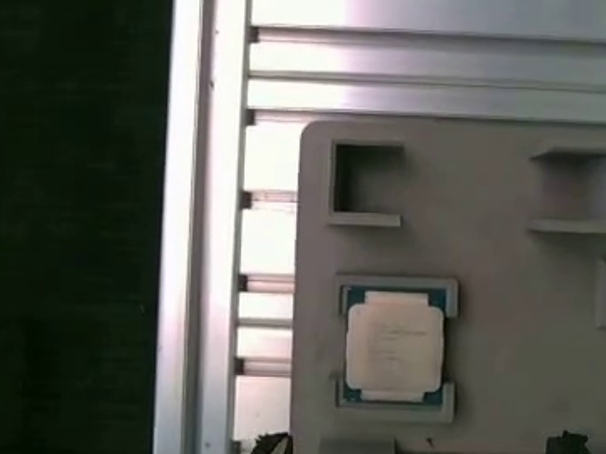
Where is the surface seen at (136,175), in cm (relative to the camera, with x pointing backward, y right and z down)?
(-119.0, -28.6, -9.2)

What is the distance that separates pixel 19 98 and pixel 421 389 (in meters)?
1.11

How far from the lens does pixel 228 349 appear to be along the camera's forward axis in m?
0.33

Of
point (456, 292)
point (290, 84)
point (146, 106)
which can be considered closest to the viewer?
point (456, 292)

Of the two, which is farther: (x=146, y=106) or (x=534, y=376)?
(x=146, y=106)

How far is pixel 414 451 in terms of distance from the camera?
312 mm

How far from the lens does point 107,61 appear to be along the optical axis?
46.78 inches

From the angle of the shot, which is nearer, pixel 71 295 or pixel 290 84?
pixel 290 84

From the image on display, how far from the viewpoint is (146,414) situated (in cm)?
120.2

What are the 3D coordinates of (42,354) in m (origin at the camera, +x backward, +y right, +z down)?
(-1.219, -0.448, 0.220)

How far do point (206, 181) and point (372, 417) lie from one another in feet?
0.45

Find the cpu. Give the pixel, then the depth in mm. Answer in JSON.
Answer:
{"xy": [394, 345], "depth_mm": 296}

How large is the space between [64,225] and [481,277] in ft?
3.38

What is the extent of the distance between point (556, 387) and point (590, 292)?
48mm

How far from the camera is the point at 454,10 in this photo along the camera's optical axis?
1.013ft

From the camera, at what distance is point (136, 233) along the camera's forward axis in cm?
119.4

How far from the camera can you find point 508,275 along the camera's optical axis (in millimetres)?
304

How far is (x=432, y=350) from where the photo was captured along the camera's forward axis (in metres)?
0.29
